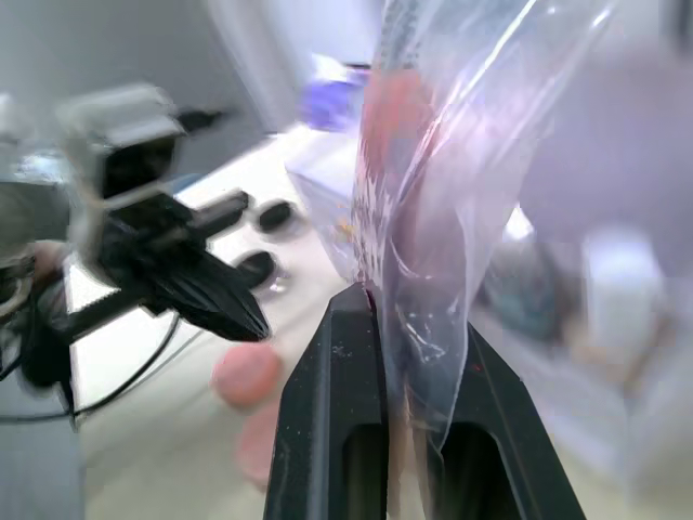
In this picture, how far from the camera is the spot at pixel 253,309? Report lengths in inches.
approx. 8in
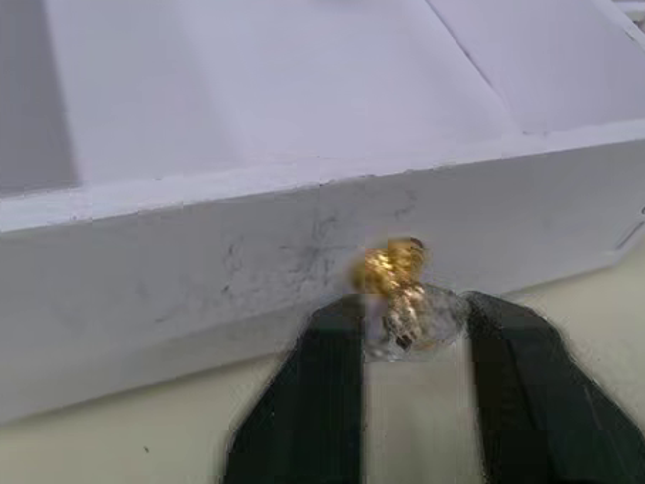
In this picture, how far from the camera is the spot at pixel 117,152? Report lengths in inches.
approx. 5in
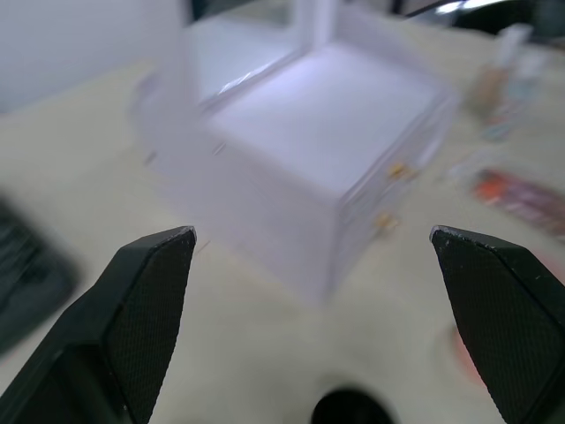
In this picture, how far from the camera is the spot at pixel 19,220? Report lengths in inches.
approx. 13in
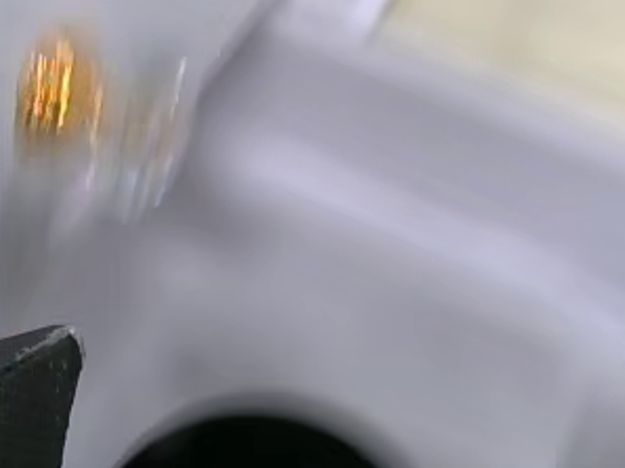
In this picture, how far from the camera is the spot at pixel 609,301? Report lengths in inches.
approx. 7in
